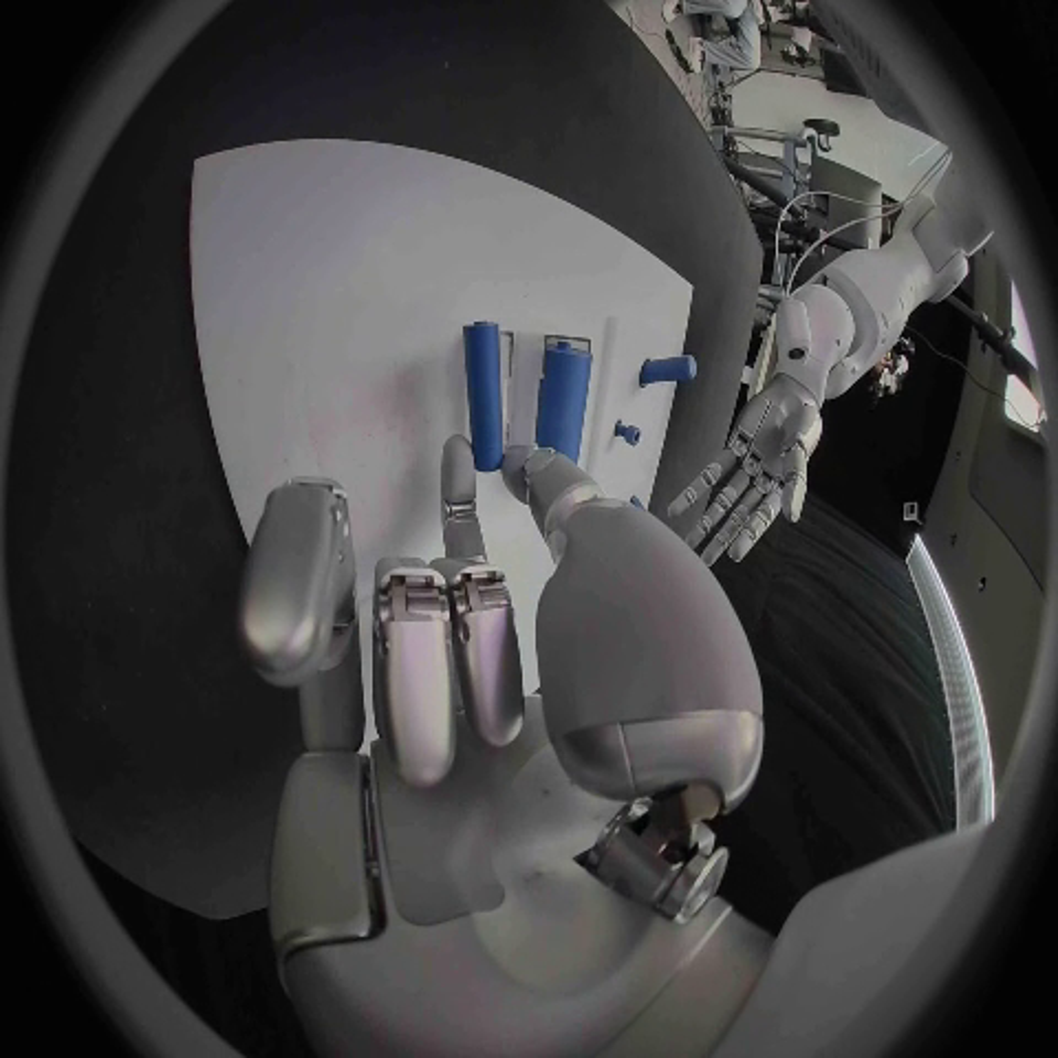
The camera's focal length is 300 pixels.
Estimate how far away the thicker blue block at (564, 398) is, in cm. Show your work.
Real span ≈ 2.6 cm
Opposite edges: (538, 396), (586, 401)
Span in the image = sqrt((586 - 538)^2 + (401 - 396)^2) = 48 px
Depth = focal length * real span / span in the image = 300 * 2.6 / 48 = 16.2 cm
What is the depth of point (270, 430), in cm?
8.7
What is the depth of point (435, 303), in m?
0.11
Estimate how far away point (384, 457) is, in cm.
12.6
